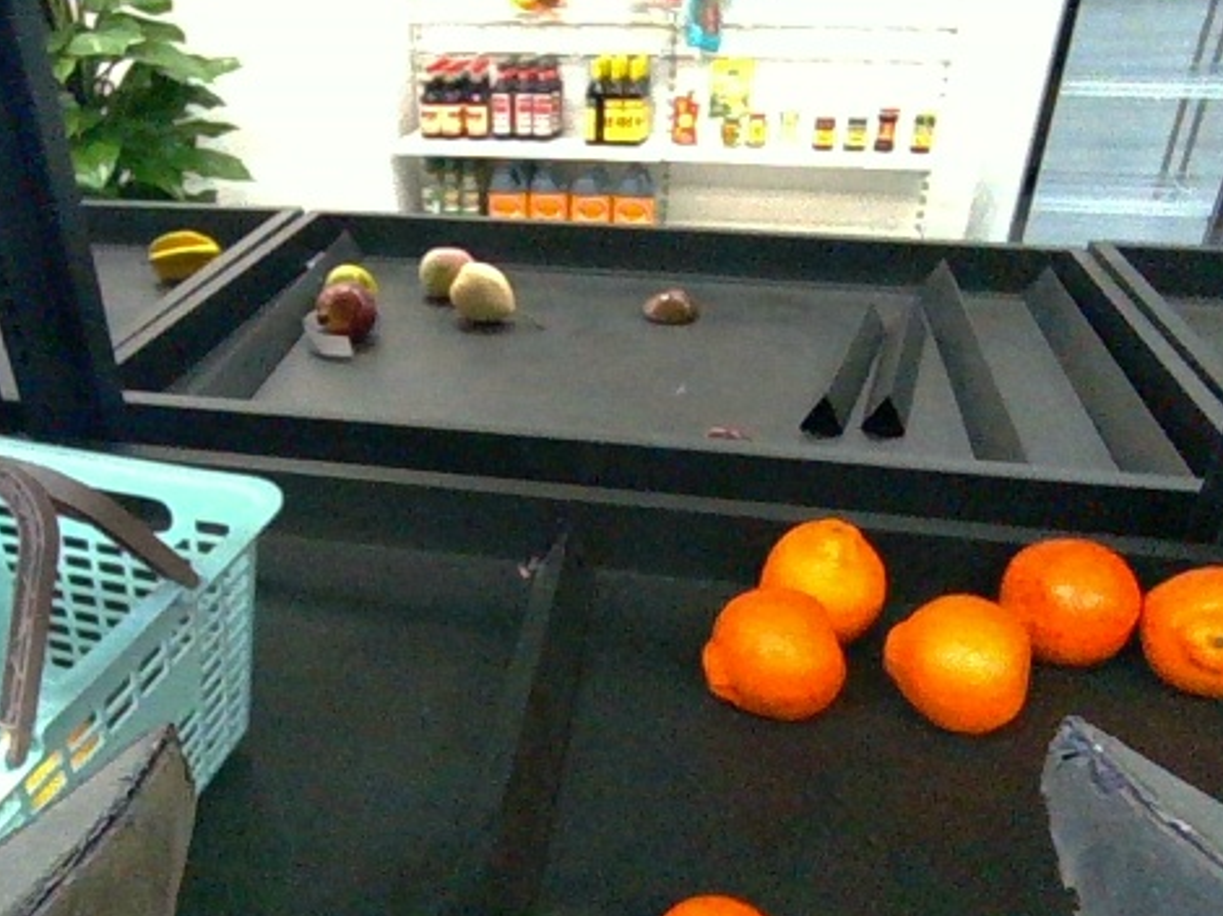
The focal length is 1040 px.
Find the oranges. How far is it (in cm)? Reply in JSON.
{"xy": [841, 612], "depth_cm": 74.5}
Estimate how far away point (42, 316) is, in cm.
91.1
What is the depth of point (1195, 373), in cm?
102.8
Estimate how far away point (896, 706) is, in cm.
72.7
